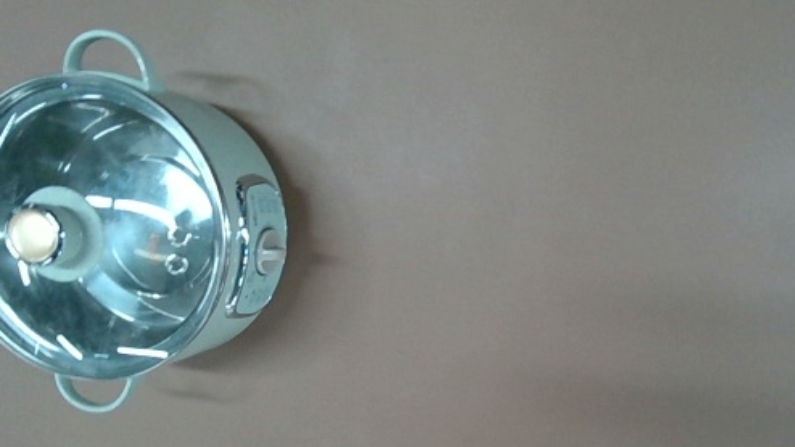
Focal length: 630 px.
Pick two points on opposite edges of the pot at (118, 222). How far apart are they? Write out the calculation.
Actual size ≈ 24.4 cm
Opposite edges: (12, 91), (206, 349)
Size in the image = sqrt((206 - 12)^2 + (349 - 91)^2) = 323 px
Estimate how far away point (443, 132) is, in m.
0.583
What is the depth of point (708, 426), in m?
0.601
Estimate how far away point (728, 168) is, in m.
0.562
